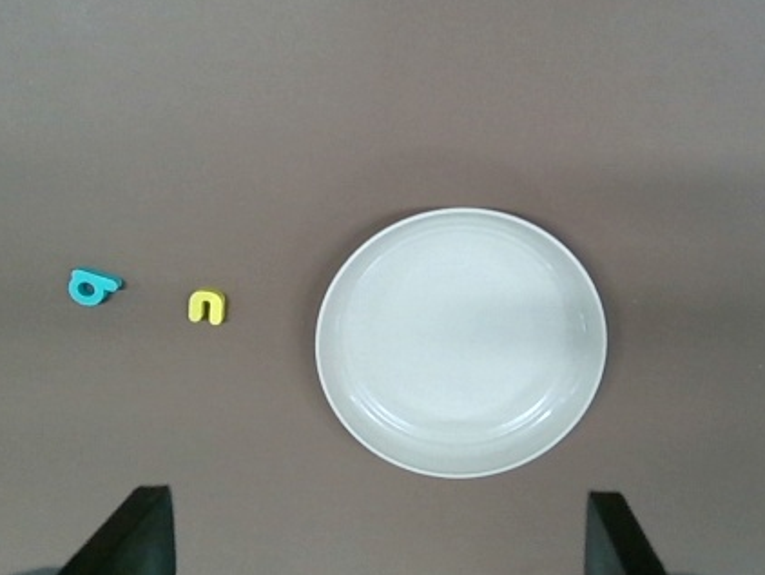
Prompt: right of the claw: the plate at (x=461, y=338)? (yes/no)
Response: yes

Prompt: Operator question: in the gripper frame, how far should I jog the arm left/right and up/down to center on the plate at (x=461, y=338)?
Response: 3.4 cm to the right and 4.0 cm down

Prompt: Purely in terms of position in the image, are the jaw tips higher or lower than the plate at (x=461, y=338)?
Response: lower

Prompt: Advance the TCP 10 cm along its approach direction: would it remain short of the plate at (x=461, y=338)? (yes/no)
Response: yes

